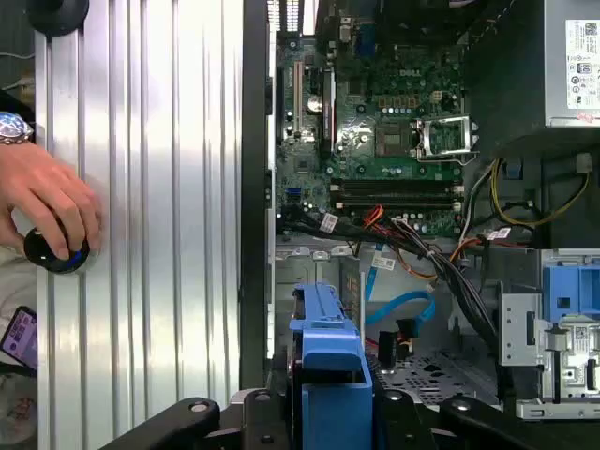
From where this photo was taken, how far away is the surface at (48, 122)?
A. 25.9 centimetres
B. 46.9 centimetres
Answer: B.
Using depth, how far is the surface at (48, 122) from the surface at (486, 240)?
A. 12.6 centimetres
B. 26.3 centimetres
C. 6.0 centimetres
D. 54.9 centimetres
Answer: D.
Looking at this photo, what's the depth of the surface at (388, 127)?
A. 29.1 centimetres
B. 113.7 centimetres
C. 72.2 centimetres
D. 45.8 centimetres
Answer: D.
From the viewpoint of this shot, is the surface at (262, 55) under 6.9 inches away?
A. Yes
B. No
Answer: B.
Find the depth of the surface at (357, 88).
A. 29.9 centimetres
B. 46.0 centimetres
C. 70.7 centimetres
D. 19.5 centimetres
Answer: B.
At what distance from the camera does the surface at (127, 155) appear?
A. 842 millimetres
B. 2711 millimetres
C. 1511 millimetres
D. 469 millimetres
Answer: D.
